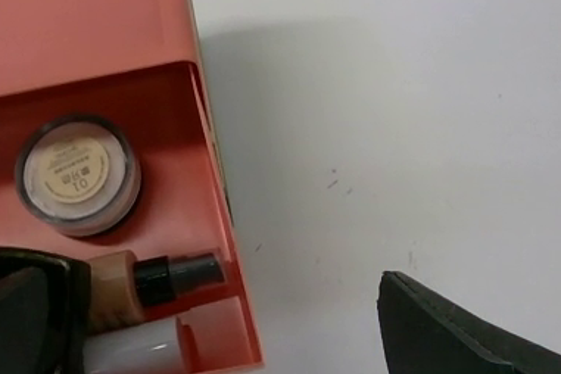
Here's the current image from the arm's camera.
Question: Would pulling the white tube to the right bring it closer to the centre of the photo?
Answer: yes

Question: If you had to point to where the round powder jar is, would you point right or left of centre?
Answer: left

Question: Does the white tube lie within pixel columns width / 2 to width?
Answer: no

